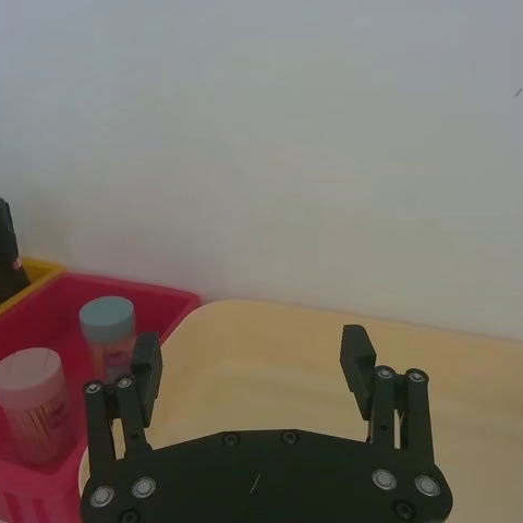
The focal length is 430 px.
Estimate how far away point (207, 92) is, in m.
0.371
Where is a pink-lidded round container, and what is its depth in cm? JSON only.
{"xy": [29, 384], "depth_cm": 30.9}
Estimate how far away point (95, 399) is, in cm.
14.2
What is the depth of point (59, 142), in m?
0.444
